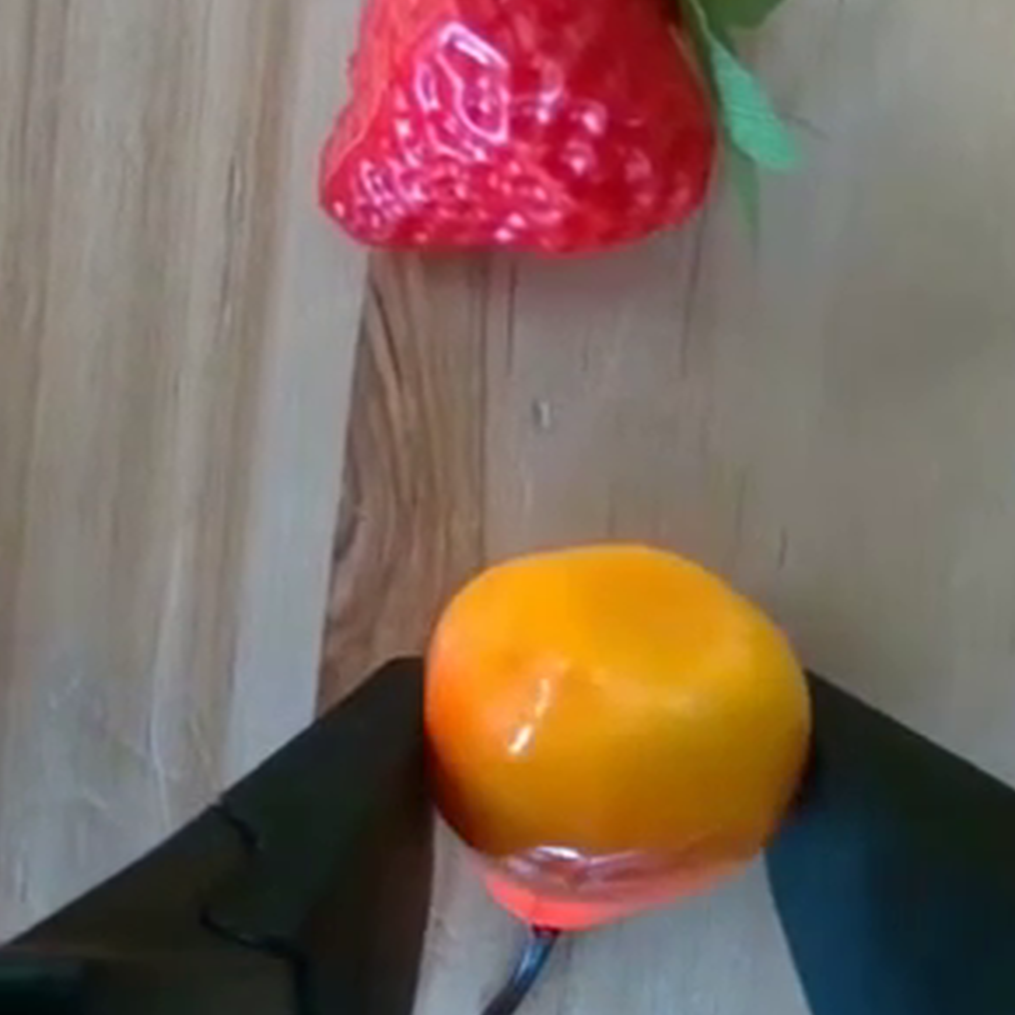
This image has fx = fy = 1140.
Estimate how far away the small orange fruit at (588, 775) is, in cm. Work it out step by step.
Physical size ≈ 2.9 cm
Endpoints: (437, 808), (810, 729)
Size in the image = √((810 − 437)² + (808 − 729)²) = 381 px
Distance from the camera = focal length × physical size ÷ size in the image = 1140 × 2.9 ÷ 381 = 8.7 cm
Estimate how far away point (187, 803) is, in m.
0.11
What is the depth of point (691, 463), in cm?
10.5
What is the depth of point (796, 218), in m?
0.10
